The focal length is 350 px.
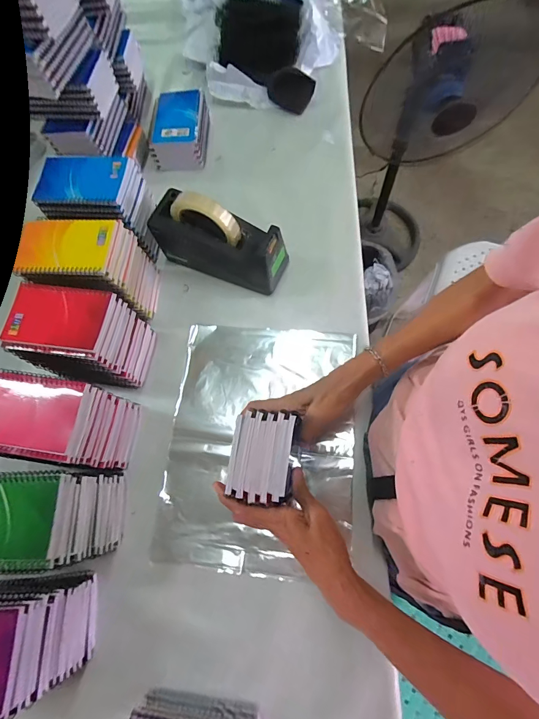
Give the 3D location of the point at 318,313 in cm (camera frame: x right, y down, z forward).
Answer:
(7.8, -7.3, 56.5)

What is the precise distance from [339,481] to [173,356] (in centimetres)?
30.3

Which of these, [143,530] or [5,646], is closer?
[5,646]

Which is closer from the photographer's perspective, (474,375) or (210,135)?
(474,375)

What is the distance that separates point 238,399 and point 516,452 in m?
0.358

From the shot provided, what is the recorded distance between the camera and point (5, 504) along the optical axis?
36.4 cm

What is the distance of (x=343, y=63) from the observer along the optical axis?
2.295 ft

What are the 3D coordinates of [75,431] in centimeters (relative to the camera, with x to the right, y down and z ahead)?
(-21.9, 8.1, 39.6)

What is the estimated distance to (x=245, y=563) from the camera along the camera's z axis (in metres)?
0.438

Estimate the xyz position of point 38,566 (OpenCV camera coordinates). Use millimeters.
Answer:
(-227, 203, 345)

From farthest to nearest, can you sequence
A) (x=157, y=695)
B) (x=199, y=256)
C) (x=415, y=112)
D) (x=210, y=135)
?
(x=415, y=112)
(x=210, y=135)
(x=199, y=256)
(x=157, y=695)

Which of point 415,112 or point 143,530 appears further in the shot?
point 415,112

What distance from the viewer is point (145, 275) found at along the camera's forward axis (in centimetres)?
54.1

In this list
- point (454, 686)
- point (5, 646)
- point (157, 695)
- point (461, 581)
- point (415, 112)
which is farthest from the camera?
point (415, 112)

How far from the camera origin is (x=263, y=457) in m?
0.362

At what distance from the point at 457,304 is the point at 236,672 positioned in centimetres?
47.8

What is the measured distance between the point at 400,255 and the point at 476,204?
41.2 cm

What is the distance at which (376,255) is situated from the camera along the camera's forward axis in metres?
1.080

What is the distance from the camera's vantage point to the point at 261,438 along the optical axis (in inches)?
14.47

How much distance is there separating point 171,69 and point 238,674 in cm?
102.4

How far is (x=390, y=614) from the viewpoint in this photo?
1.041 feet

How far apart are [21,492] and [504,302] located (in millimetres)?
531

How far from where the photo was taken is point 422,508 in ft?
0.925
